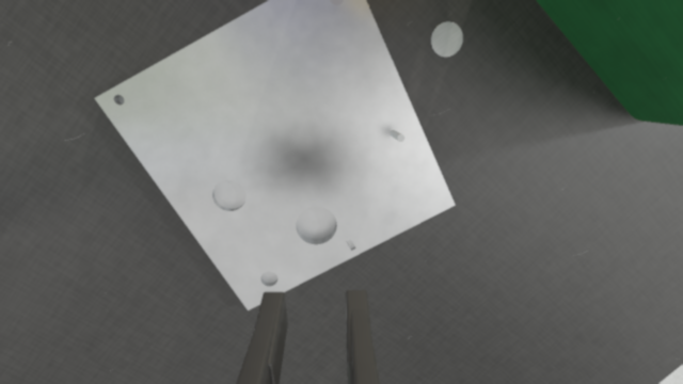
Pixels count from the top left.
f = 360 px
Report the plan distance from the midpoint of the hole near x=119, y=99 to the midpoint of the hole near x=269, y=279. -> 17.4 centimeters
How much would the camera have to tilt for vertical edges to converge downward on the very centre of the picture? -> 18 deg
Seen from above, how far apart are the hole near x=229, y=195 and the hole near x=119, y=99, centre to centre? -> 10.0 centimeters
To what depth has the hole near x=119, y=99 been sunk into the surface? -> 0.7 centimeters
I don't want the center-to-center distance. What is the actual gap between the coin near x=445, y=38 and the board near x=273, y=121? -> 3.4 centimeters
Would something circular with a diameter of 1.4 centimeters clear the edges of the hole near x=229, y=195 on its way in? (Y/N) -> Y
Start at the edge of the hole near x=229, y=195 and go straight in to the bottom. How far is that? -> 0.6 centimeters
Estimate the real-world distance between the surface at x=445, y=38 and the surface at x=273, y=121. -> 14.3 centimeters
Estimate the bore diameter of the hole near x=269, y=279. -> 1.4 centimeters
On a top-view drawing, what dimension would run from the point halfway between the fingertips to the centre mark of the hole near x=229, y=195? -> 6.4 centimeters
